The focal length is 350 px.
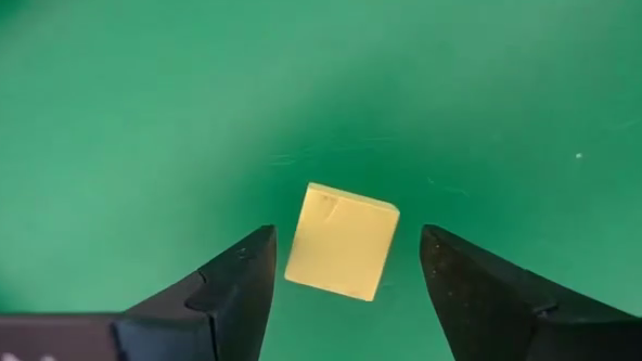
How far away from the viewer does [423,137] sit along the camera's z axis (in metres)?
0.113

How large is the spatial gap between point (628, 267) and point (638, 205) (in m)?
0.021

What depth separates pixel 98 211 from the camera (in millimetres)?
120

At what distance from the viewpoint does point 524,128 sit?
11.1 centimetres

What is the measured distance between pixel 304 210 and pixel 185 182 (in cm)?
4.2

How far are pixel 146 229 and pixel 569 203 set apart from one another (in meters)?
0.141

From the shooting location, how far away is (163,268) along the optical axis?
0.399 ft

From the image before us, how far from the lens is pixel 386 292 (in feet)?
0.393

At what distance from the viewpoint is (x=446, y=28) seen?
0.356 ft

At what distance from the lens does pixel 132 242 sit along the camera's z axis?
121 millimetres

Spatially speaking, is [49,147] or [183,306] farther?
[49,147]

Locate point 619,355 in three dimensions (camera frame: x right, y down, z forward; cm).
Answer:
(3.7, 2.2, 4.3)

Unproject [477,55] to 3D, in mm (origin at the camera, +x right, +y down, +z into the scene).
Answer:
(48, -39, 109)

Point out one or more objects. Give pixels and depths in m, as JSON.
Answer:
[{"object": "yellow-green cube", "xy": [334, 248], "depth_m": 0.110}]

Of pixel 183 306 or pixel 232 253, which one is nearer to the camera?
pixel 183 306

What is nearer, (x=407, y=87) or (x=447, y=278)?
(x=447, y=278)

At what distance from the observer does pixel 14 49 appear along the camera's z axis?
0.113 metres

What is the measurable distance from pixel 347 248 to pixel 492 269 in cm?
4.6
